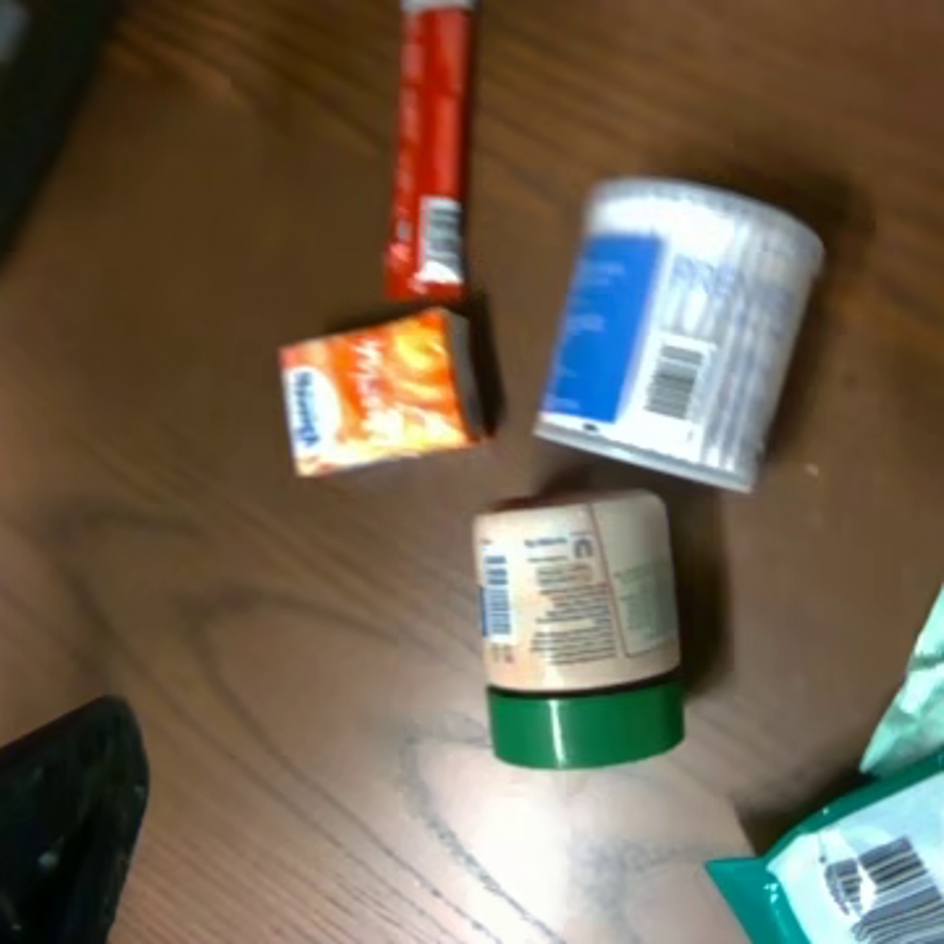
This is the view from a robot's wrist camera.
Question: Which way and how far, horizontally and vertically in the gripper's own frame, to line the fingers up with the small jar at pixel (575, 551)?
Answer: right by 0.004 m, then down by 0.061 m

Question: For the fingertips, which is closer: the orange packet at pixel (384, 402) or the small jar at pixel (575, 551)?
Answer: the small jar

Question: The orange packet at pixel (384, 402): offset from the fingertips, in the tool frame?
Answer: left by 0.067 m, then down by 0.040 m, then forward by 0.231 m

